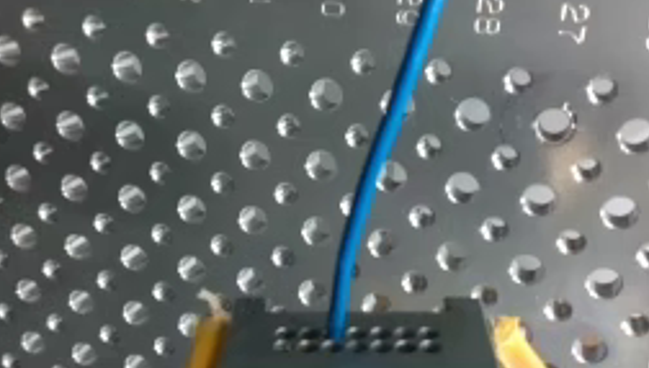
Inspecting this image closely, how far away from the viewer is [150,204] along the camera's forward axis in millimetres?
239

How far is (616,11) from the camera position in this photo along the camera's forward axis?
0.183 m

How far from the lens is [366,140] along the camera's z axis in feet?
0.694

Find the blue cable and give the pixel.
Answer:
(374, 163)

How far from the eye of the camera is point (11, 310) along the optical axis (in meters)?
0.269

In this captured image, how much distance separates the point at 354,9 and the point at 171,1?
0.052m

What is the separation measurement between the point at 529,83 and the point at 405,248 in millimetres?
56

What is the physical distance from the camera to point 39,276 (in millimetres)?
261

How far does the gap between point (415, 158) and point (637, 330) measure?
76 mm

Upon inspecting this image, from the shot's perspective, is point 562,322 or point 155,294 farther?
point 155,294

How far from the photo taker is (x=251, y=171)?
8.86 inches

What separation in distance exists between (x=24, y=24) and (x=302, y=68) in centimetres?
8.6

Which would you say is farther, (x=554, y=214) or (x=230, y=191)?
(x=230, y=191)

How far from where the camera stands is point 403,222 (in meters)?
0.215

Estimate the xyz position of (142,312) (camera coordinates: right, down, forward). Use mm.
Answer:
(-60, 42, 254)

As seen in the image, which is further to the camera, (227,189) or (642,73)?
(227,189)

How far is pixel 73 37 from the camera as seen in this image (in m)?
0.230

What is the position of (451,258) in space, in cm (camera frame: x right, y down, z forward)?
(3.6, 2.1, 21.5)
